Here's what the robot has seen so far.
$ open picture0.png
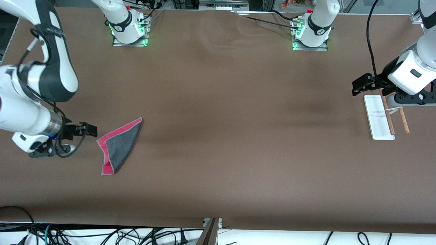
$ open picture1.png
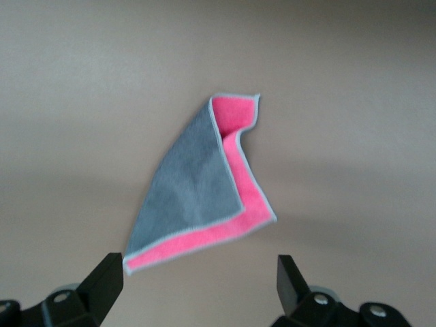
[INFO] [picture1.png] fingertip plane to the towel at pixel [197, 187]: 0.20 m.
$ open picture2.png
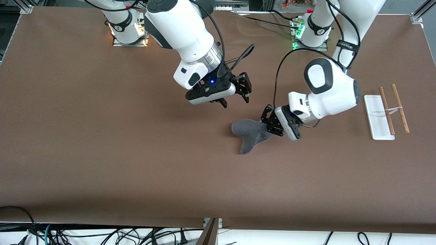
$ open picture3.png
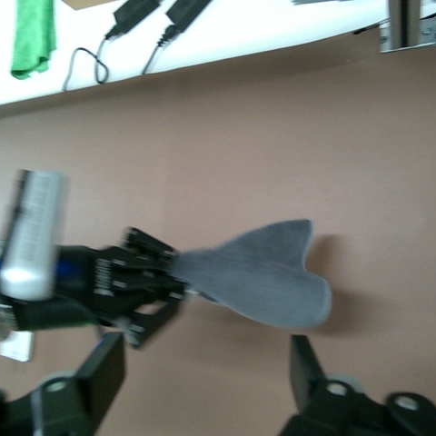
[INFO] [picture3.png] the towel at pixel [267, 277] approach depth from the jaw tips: 0.22 m.
